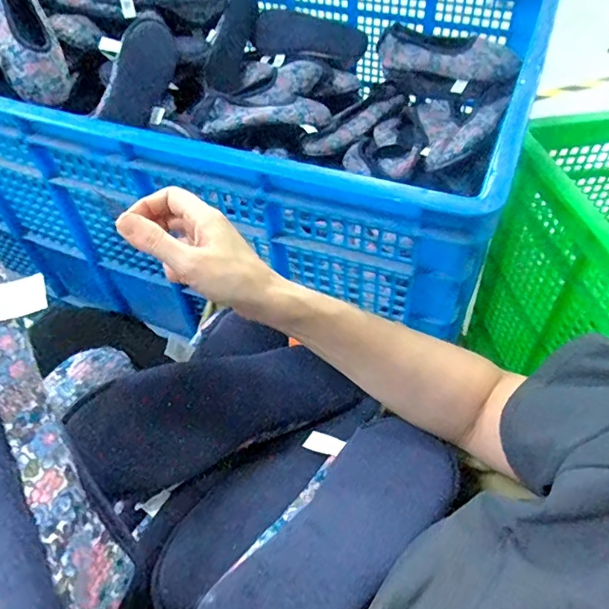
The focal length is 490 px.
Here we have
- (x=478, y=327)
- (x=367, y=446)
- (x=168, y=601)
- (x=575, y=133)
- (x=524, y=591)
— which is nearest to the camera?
(x=524, y=591)

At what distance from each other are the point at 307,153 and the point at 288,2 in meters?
0.410

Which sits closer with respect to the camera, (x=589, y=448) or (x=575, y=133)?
(x=589, y=448)

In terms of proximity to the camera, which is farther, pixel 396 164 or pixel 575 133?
pixel 396 164

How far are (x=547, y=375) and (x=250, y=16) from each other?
1.105 meters

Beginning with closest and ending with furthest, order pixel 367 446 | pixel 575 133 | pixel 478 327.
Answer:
pixel 367 446
pixel 575 133
pixel 478 327

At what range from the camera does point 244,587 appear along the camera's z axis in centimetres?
29.7

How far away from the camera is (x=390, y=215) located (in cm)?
43.7

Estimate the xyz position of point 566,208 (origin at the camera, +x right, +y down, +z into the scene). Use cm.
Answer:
(32.1, -11.8, 57.2)

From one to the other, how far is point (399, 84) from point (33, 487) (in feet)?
3.287

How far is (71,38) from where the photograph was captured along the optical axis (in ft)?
2.972

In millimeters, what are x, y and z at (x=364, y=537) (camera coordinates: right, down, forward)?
(42, 156, 342)

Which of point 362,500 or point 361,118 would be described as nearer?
point 362,500

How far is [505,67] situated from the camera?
33.66 inches

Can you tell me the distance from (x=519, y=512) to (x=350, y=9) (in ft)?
3.538

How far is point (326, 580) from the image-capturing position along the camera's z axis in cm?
31.4

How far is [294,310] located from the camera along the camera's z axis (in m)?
0.368

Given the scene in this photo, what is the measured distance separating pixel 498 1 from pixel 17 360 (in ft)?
3.364

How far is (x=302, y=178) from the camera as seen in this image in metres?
0.458

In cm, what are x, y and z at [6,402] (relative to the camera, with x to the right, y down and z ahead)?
(-15.6, 5.0, 27.5)

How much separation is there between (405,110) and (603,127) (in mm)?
433

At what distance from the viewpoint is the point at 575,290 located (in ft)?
1.943

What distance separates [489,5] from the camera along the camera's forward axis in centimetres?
90.9
